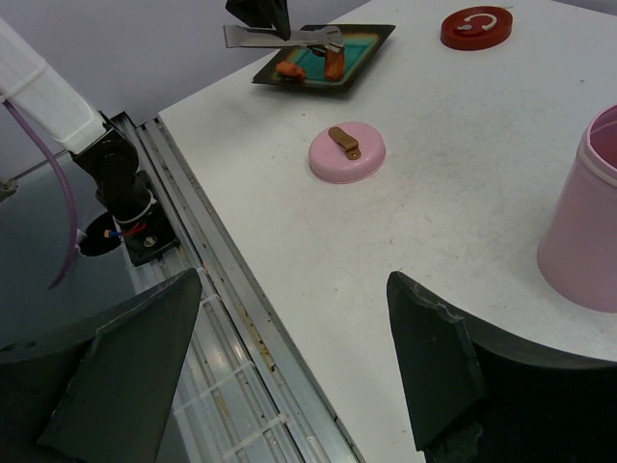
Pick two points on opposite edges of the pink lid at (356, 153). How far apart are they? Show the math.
Real size ~ 10.5 cm
Edges: (309, 153), (385, 153)
Size in the image = 385 - 309 = 76 px
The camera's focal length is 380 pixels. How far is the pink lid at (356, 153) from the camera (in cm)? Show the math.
Distance from the camera = focal length * real size / size in the image = 380 * 10.5 / 76 = 52.5 cm
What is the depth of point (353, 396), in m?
0.349
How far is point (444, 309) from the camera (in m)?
0.103
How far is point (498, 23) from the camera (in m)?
0.633
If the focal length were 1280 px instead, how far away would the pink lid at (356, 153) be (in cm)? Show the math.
Distance from the camera = focal length * real size / size in the image = 1280 * 10.5 / 76 = 176.8 cm
